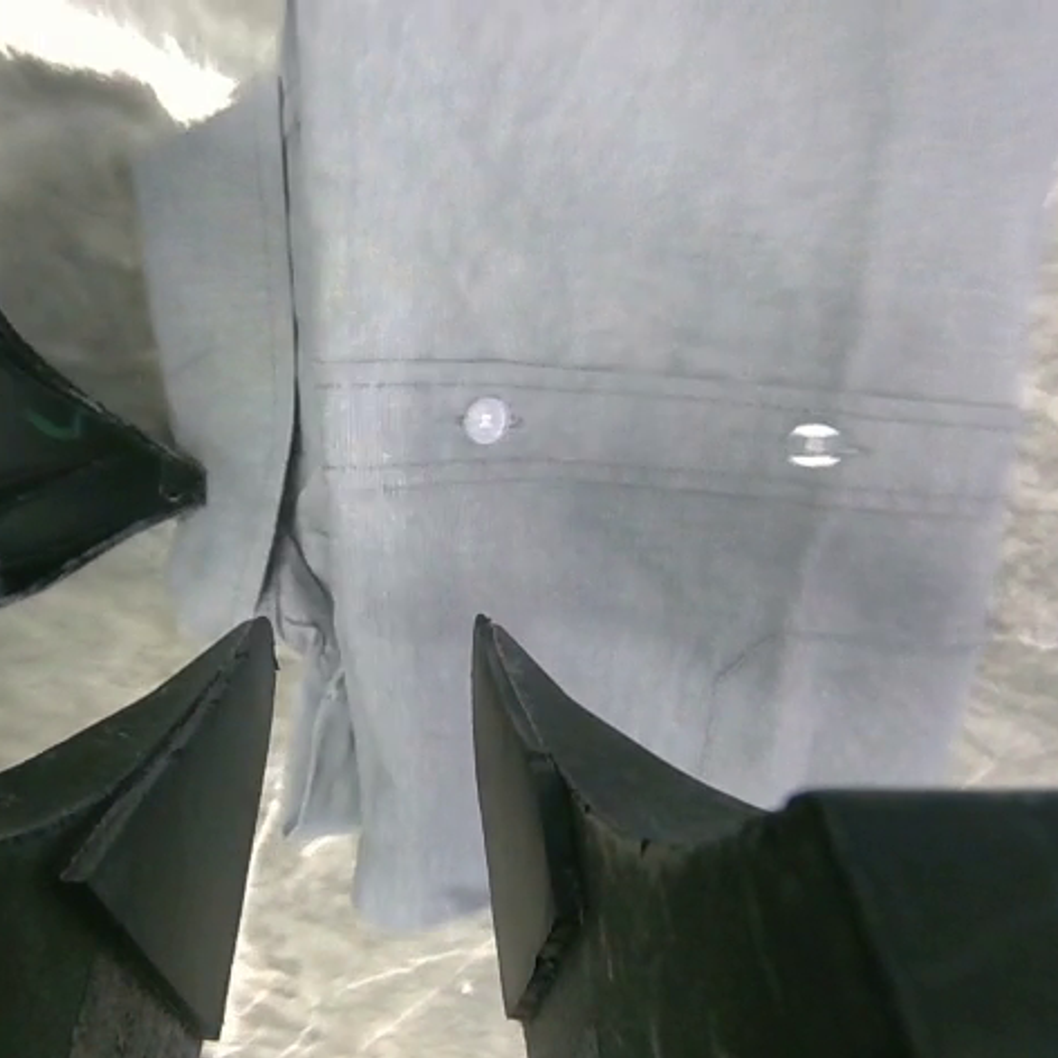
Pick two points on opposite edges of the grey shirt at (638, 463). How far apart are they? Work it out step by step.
Actual size ≈ 22.0 cm
Endpoints: (205, 463), (1009, 463)
Size in the image = 1009 - 205 = 804 px
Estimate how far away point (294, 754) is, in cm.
29.7
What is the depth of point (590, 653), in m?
0.241
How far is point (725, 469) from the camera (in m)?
0.230
